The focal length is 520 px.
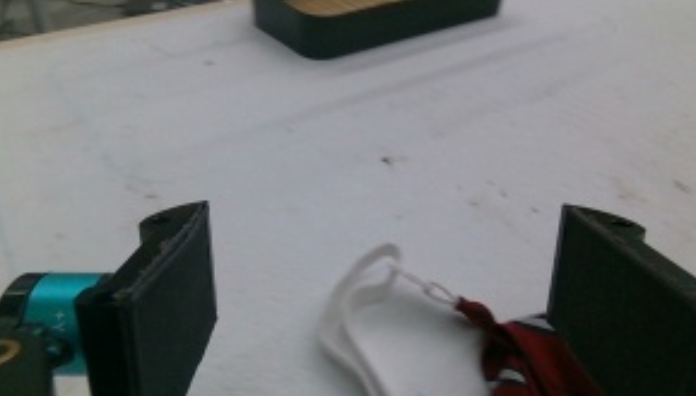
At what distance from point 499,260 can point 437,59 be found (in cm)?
19.5

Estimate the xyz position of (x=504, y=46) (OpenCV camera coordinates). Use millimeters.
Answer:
(115, -111, 392)

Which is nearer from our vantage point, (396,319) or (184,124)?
(396,319)

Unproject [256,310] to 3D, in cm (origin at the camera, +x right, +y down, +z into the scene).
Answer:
(-3.3, 4.1, 18.8)

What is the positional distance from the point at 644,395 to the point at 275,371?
11.6 centimetres

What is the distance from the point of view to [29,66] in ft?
1.093

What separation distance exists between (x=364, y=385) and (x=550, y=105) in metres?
0.229

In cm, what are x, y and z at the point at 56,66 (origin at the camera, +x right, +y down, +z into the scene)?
(-19.0, -8.5, 33.5)

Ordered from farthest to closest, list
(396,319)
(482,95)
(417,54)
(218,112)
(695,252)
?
1. (417,54)
2. (482,95)
3. (218,112)
4. (695,252)
5. (396,319)

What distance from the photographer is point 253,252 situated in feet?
0.693

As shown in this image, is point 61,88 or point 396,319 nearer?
point 396,319

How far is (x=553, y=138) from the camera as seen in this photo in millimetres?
292

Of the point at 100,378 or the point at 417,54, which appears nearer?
the point at 100,378

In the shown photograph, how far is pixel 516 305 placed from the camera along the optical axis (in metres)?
0.197

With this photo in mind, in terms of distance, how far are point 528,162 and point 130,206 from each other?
195 millimetres

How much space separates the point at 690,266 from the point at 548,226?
57mm

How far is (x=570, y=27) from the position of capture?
1.412ft

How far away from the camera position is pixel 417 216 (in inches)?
9.24

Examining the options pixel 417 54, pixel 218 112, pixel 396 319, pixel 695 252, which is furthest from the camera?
pixel 417 54

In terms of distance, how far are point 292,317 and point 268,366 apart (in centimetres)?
2.1

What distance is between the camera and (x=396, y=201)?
0.791 feet

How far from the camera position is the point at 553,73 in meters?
0.358

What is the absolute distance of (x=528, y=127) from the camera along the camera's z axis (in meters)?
0.301
